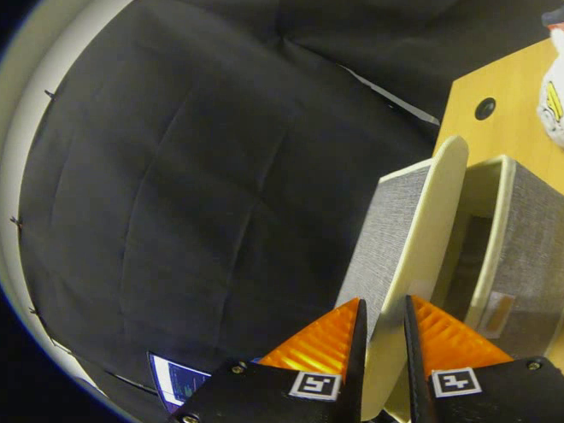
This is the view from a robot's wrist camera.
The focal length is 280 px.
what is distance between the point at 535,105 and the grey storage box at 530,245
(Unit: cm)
34.6 centimetres

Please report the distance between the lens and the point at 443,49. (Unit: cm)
50.0 centimetres

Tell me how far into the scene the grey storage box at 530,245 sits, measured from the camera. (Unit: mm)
144 millimetres

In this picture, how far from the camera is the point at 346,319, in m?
0.121 metres

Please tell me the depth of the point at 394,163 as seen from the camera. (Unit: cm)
91.1 centimetres

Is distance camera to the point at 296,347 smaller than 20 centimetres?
yes

